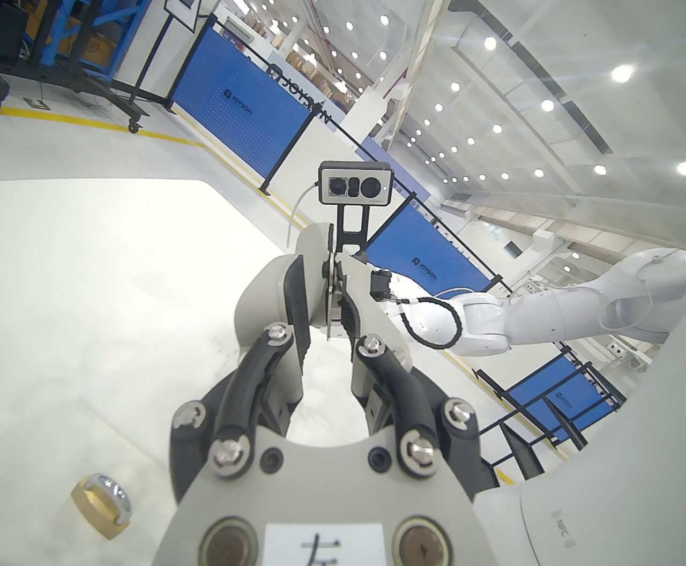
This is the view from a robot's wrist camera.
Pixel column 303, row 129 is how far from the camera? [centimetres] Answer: Estimated at 274.0 centimetres.
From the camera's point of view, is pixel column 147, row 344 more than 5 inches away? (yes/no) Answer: yes
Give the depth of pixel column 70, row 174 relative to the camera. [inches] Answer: I'd say 47.7 inches.
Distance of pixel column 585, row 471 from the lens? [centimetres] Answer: Roughly 27.2 centimetres.
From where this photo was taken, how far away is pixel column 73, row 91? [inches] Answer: The camera is 67.1 inches from pixel column 73, row 91.
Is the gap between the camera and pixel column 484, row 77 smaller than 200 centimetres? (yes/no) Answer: no
